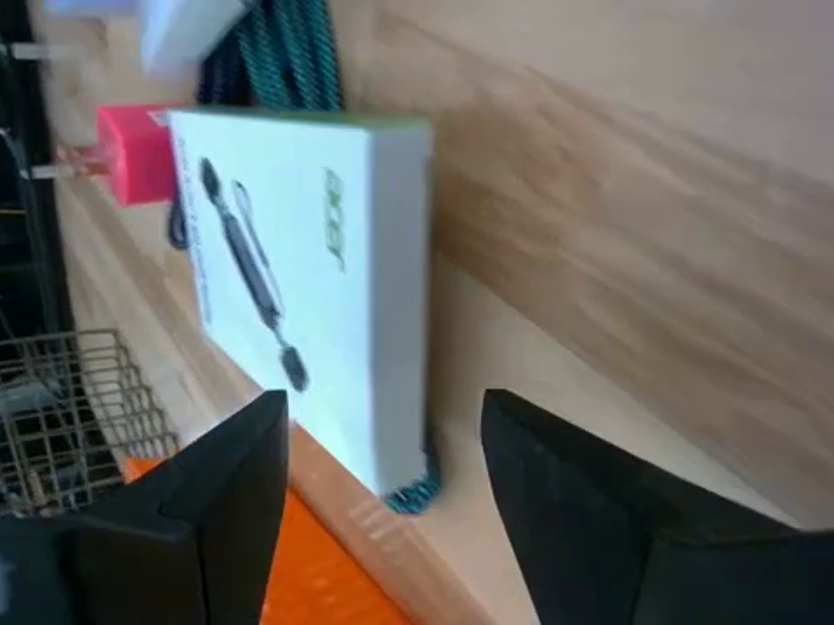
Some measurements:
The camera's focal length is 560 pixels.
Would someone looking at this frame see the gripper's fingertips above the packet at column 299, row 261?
no

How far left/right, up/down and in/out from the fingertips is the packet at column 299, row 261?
left 2cm / up 2cm / forward 3cm

